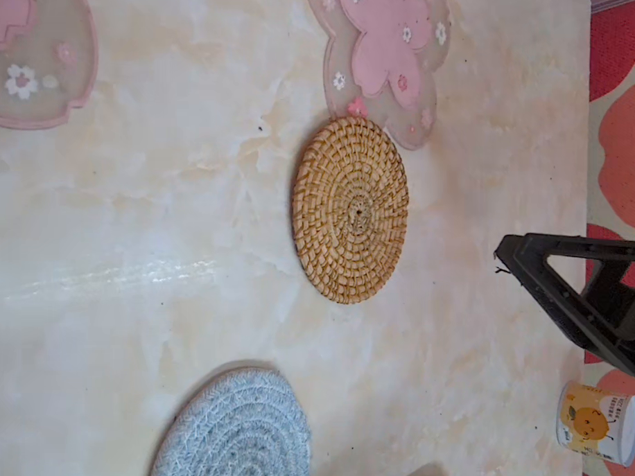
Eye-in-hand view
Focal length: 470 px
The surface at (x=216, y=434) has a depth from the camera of 0.22 m.
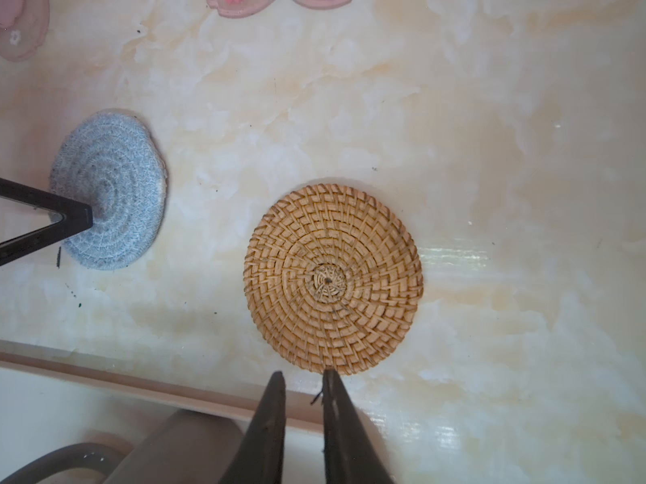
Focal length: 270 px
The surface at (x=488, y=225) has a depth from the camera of 0.16 m.
